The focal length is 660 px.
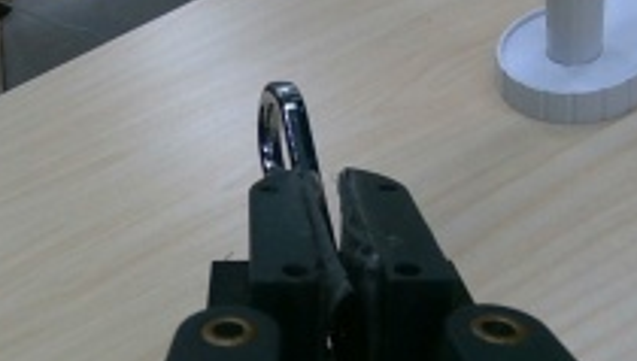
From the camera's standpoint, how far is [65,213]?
30.4 cm

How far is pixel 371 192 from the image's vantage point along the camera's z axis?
0.340 feet

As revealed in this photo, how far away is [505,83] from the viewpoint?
27.3cm

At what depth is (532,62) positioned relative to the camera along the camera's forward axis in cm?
26.8

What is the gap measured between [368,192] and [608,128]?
7.18 inches

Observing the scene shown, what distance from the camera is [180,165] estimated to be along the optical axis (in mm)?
306

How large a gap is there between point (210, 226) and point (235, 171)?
0.031 metres

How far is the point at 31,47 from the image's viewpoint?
6.305ft

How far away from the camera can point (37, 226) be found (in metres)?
0.303

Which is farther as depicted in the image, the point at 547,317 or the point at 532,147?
the point at 532,147

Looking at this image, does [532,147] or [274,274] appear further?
[532,147]

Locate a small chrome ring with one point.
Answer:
(280, 125)

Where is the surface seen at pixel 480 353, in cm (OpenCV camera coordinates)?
(1.7, 1.8, 6.9)

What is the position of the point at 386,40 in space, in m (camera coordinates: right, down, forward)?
(0.033, -0.069, 0.328)

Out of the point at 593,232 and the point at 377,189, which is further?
the point at 593,232

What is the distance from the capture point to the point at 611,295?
0.210m

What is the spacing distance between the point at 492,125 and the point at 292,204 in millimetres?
189

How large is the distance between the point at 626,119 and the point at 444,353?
0.211m
